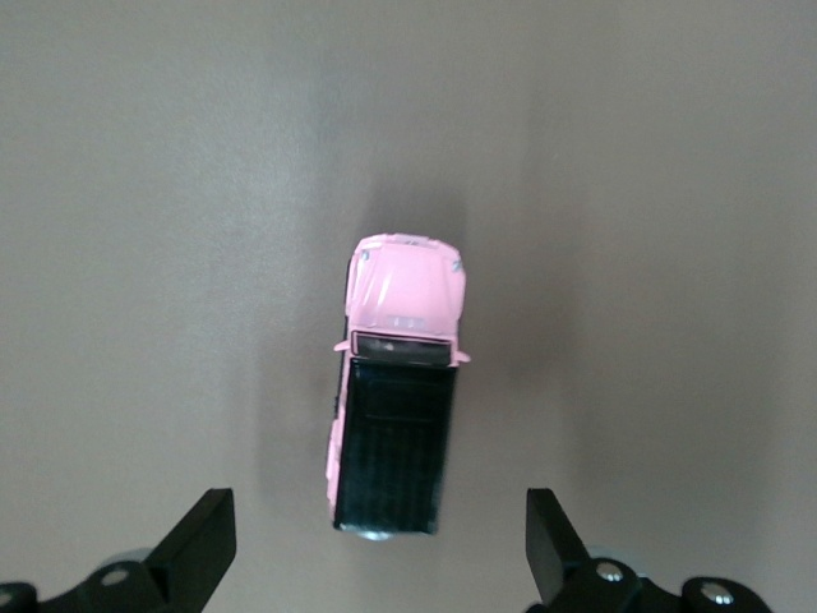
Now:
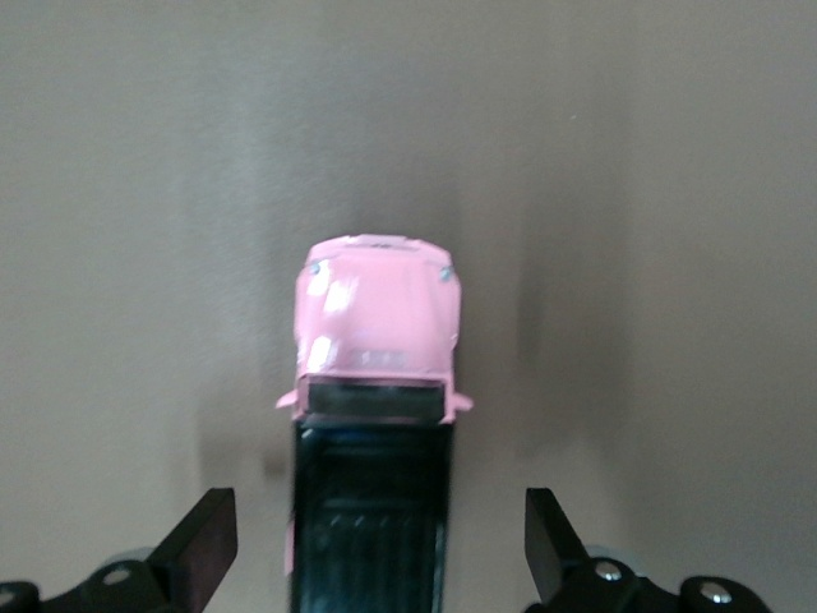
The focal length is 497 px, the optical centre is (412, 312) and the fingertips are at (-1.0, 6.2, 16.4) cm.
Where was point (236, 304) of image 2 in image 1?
[296, 279]
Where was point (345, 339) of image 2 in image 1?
[383, 307]
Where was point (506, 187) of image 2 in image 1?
[501, 205]
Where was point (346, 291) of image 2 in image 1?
[386, 274]
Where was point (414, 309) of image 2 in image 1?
[433, 290]
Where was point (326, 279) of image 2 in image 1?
[372, 264]
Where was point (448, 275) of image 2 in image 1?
[458, 267]
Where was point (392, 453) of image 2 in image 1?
[413, 385]
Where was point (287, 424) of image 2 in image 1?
[340, 363]
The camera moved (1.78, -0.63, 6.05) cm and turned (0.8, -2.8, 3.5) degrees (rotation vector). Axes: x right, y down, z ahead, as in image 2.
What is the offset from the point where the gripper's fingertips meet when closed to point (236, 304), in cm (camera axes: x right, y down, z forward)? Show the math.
Match in image 1: (296, 279)
Lens distortion: small
With the camera's turn undone = (296, 279) rotated by (-0.8, 2.8, -3.5) degrees = (320, 293)
Disparity in x = 320 - 236 = 84 px
Pixels from centre = 320 - 412 = -92 px
Depth = (focal length · move right - pixels from centre · move ahead) / disparity = (497 · 1.78 - (-92) · 6.05) / 84 = (884.66 - (-556.6)) / 84 = 1441.26 / 84 = 17.2 cm
Right of the camera = (x - centre x) · depth / focal length = (236 - 412) · 17.2 / 497 = -6.1 cm
Down from the camera = (y - centre y) · depth / focal length = (304 - 312) · 17.2 / 497 = -0.3 cm
From the fingertips = (right, down, depth) - fingertips = (-6.1, -0.3, 17.2) - (-1.0, 6.2, 16.4) = (-5.1, -6.5, 0.8) cm
Between the fingers? no
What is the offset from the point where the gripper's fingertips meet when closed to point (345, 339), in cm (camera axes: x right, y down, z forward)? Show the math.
Match in image 1: (383, 307)
Lens distortion: small
With the camera's turn undone = (383, 307) rotated by (-0.8, 2.8, -3.5) degrees = (407, 315)
Disparity in x = 407 - 345 = 62 px
Pixels from centre = 407 - 412 = -5 px
Depth = (focal length · move right - pixels from centre · move ahead) / disparity = (497 · 1.78 - (-5) · 6.05) / 62 = (884.66 - (-30.25)) / 62 = 914.91 / 62 = 14.8 cm
Right of the camera = (x - centre x) · depth / focal length = (345 - 412) · 14.8 / 497 = -2.0 cm
Down from the camera = (y - centre y) · depth / focal length = (339 - 312) · 14.8 / 497 = 0.8 cm
From the fingertips = (right, down, depth) - fingertips = (-2.0, 0.8, 14.8) - (-1.0, 6.2, 16.4) = (-1.0, -5.4, -1.6) cm
Between the fingers? no
